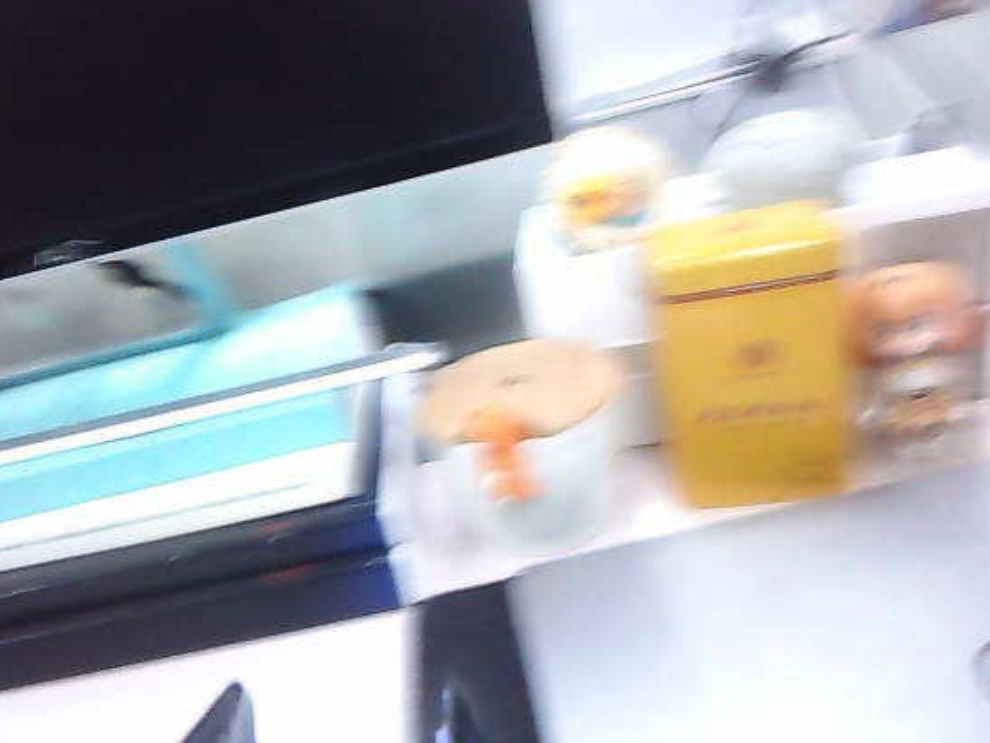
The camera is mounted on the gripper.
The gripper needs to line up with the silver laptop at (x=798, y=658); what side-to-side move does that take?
14 cm to the right, roughly.
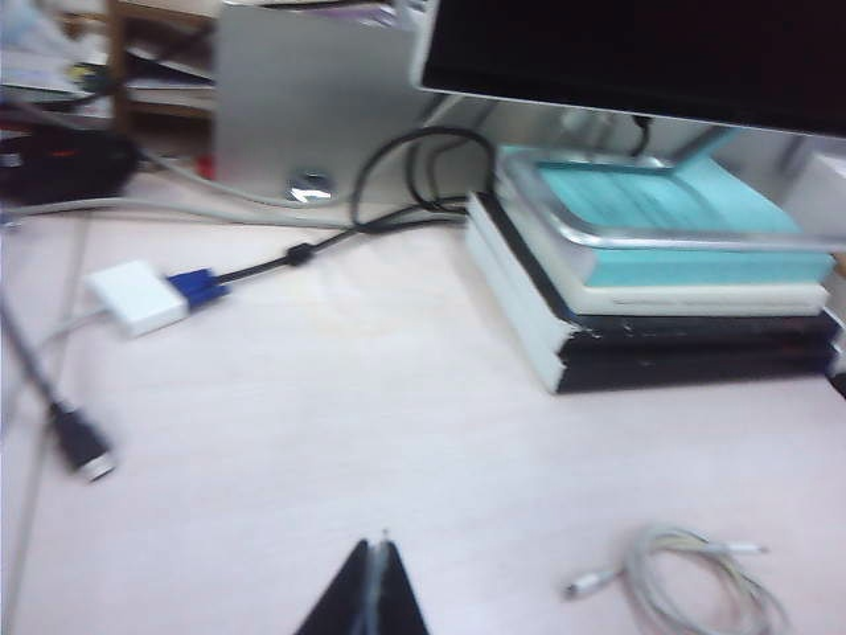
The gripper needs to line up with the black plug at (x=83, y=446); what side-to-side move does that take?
18 cm to the left, roughly.
